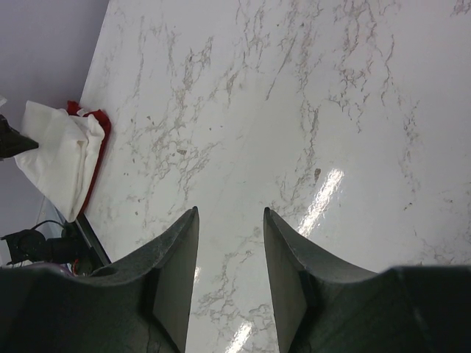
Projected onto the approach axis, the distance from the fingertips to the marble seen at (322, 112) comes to 7.1 inches.
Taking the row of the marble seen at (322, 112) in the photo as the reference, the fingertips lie below it.
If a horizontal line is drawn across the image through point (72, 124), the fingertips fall below it.
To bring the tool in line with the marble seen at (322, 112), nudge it right.
